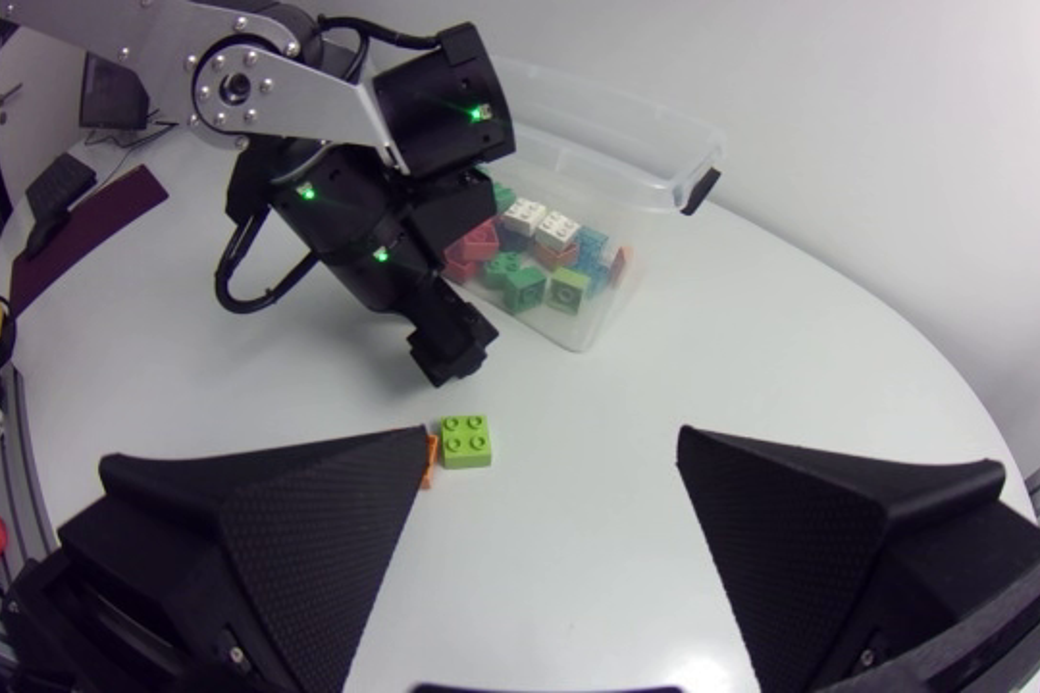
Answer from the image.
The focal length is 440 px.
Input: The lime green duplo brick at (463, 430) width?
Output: 3.2 centimeters.
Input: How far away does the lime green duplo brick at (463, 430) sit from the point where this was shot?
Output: 28.3 centimeters.
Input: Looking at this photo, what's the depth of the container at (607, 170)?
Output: 23.5 centimeters.
